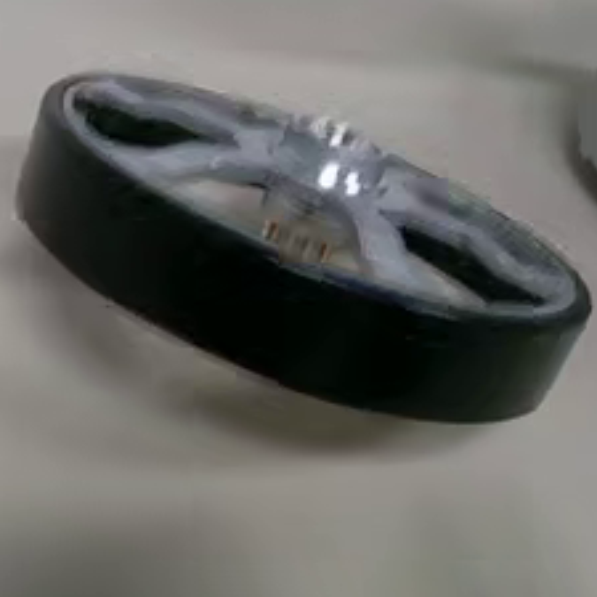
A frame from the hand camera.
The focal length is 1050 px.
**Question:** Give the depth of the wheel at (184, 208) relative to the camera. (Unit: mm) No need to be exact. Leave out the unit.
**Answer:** 124

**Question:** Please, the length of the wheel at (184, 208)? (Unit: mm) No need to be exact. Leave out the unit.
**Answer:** 77

